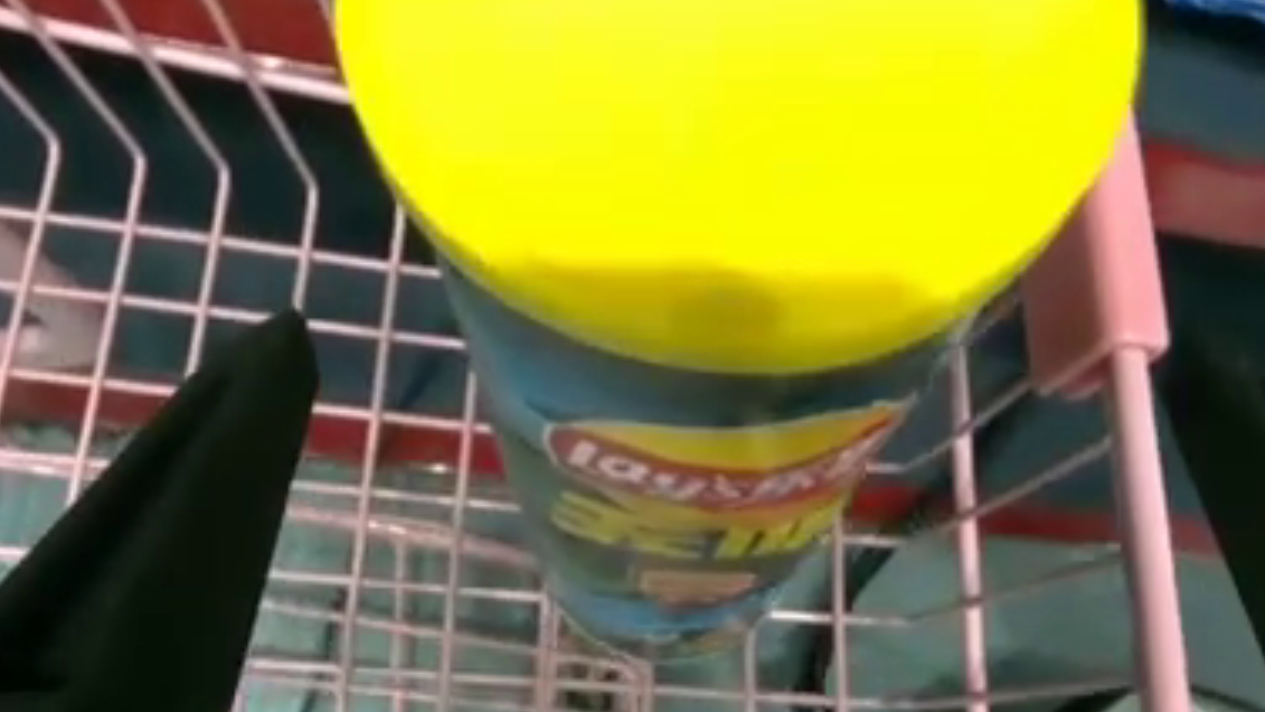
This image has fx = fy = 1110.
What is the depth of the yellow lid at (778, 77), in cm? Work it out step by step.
Actual span ≈ 6.6 cm
Endpoints: (350, 77), (1132, 77)
Span in the image = 1132 - 350 = 782 px
Distance from the camera = focal length · actual span / span in the image = 1110 · 6.6 / 782 = 9.4 cm
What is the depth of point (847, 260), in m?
0.087
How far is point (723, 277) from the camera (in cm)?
8.7
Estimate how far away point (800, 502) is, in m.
0.138
